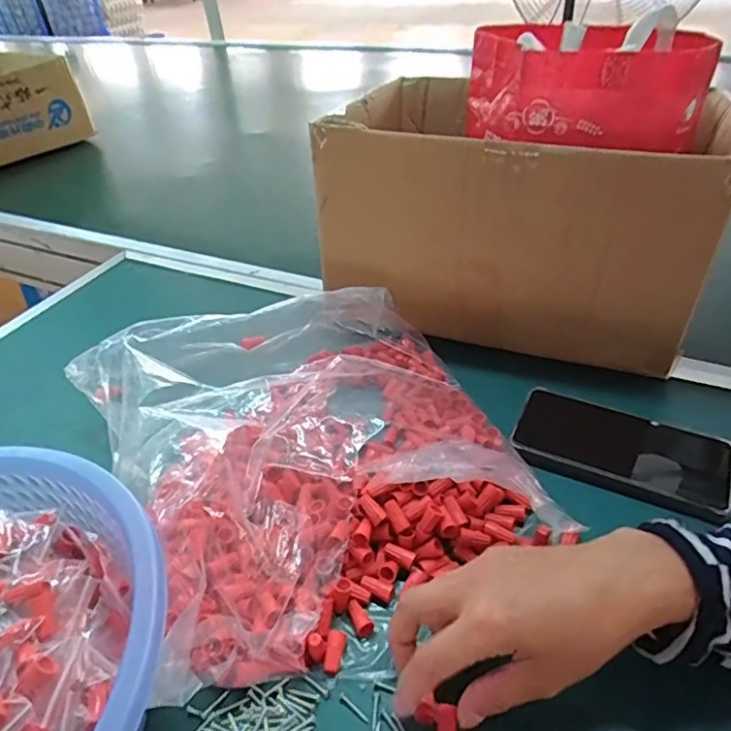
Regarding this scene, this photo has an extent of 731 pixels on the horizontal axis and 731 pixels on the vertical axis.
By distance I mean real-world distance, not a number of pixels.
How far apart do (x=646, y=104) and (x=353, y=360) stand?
1.060ft

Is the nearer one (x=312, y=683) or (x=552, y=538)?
(x=312, y=683)

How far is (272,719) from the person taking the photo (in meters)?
0.317

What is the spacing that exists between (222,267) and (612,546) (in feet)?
1.893

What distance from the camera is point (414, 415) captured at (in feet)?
1.606

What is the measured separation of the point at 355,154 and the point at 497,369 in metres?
0.240

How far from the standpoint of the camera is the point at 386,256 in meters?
0.536

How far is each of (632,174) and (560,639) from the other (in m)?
0.325

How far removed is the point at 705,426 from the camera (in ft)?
1.509

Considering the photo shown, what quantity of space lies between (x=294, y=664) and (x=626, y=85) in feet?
1.580

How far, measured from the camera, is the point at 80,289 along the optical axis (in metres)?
0.747

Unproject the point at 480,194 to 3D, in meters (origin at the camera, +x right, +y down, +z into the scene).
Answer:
(0.098, -0.146, 0.474)

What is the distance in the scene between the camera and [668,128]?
0.471 meters

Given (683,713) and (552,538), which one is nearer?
(683,713)

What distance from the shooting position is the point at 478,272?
52.0 cm

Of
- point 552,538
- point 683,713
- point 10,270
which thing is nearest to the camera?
point 683,713

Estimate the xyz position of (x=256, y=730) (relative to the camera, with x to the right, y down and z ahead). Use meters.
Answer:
(-0.061, 0.205, 0.313)

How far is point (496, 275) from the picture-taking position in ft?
1.690

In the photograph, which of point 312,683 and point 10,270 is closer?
point 312,683

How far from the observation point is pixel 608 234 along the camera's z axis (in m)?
0.450

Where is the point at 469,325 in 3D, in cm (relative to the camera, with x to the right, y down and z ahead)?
(10.3, -4.0, 55.2)

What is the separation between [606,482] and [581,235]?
0.200m

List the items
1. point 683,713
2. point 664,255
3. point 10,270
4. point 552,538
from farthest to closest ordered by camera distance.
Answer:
1. point 10,270
2. point 664,255
3. point 552,538
4. point 683,713
